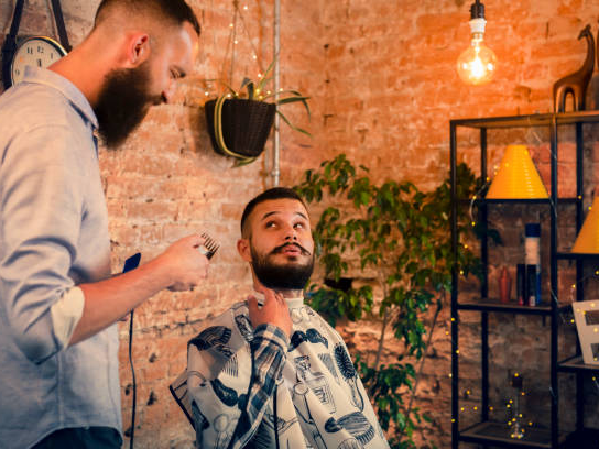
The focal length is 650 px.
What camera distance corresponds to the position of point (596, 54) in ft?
10.3

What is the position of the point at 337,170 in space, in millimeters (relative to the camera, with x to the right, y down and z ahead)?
(199, -286, 3417)

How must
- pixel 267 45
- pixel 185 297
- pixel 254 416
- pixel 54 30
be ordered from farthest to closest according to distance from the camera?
1. pixel 267 45
2. pixel 185 297
3. pixel 54 30
4. pixel 254 416

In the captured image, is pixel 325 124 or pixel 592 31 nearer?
pixel 592 31

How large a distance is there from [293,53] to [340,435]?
2466 millimetres

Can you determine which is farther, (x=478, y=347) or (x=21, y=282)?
(x=478, y=347)

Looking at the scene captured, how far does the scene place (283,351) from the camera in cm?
175

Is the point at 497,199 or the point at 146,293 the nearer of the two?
the point at 146,293

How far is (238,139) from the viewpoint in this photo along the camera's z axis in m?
3.01

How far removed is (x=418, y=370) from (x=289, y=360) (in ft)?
6.28

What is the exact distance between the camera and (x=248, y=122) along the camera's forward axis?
3011 mm

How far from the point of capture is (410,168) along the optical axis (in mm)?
3795

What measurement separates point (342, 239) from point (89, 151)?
2.77m

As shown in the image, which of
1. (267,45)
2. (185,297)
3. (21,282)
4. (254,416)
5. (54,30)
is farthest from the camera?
(267,45)

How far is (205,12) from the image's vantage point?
3093mm

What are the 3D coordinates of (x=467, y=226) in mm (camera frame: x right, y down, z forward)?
(905, 9, 3531)

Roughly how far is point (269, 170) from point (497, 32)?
4.71 ft

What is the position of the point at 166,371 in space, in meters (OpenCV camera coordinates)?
(-0.57, 0.64, 2.81)

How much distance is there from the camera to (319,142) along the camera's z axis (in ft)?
13.2

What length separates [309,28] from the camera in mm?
3936

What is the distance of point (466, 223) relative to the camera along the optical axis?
3548 mm

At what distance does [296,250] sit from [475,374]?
6.20ft

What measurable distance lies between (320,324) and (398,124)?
6.18ft
